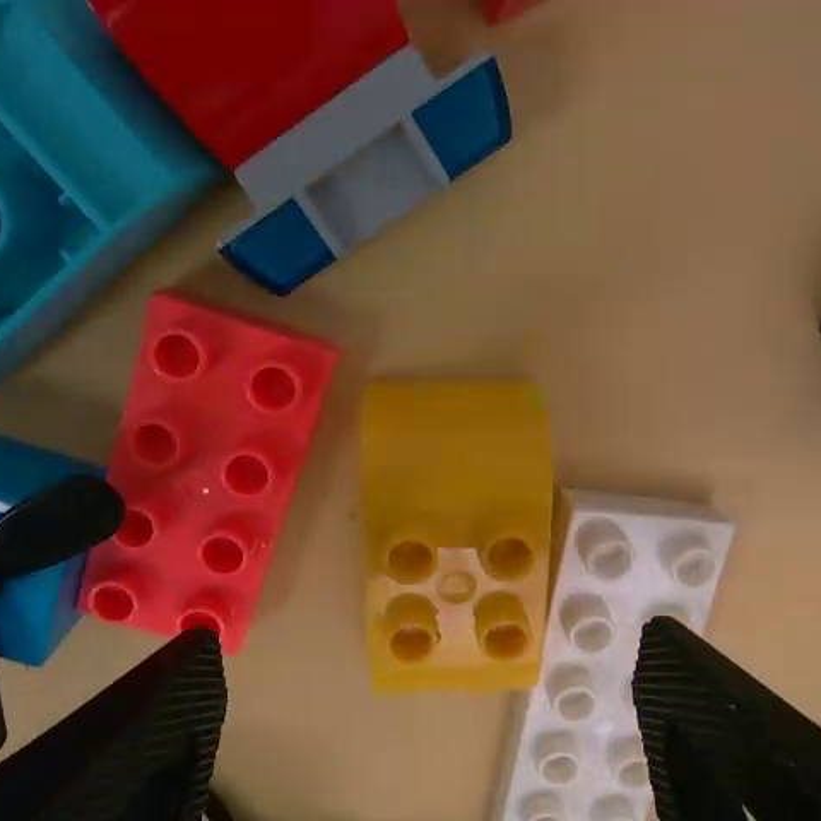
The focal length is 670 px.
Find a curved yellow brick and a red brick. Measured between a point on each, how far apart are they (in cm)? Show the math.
Curved yellow brick: pixel (457, 531), depth ≈ 11.3 cm
Red brick: pixel (209, 460), depth ≈ 11.8 cm
Gap in the image plane ≈ 4.5 cm
Depth gap = 11.8 - 11.3 = 0.5 cm
Total distance = √(gap in the image plane² + depth gap²) = √(4.5² + 0.5²) = 4.5 cm
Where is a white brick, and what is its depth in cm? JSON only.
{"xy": [611, 633], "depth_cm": 12.9}
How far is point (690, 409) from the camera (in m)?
0.131
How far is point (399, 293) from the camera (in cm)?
12.2
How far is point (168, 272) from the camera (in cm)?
12.0
